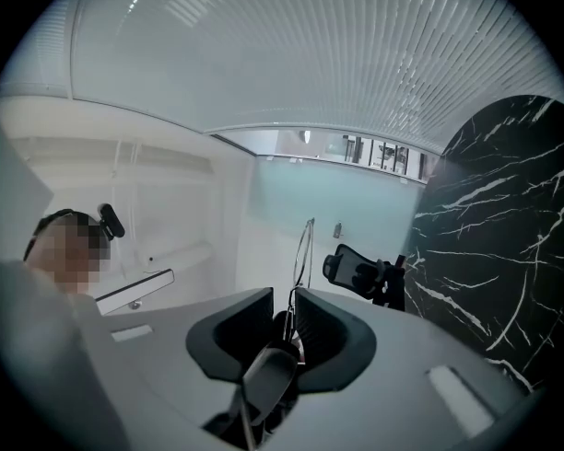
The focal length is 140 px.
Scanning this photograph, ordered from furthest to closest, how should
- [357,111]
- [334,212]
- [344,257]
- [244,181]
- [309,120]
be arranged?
[244,181] → [334,212] → [344,257] → [309,120] → [357,111]

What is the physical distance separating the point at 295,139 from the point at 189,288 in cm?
406.2

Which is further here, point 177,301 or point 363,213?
point 177,301

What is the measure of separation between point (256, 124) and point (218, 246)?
2.29 m

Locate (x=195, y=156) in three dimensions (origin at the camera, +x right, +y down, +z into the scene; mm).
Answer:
(-1497, -1175, 2033)

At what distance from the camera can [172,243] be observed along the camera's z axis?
2043mm

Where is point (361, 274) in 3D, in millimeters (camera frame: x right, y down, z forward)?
(855, 538, 1335)

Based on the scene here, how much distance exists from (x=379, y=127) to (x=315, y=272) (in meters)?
1.79

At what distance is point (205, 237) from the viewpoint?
2.68 metres

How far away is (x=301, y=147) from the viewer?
330.9cm

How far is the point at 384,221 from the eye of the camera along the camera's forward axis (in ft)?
4.80

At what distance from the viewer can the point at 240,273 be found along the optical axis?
242.0 cm

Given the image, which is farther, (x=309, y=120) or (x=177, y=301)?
(x=177, y=301)

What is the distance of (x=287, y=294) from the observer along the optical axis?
2.11 metres

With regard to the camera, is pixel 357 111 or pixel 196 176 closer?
pixel 357 111

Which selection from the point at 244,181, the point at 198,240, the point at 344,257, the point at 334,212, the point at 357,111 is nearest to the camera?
the point at 357,111

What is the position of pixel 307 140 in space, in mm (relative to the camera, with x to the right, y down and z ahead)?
(674, -2285, 3323)

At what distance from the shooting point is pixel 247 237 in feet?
7.19

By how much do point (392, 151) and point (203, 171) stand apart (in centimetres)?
316.7

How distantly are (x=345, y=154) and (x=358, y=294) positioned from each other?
421.1 cm

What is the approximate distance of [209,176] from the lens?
2.37 metres

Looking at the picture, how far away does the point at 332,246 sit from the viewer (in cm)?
173.6

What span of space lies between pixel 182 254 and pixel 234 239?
1.02 meters
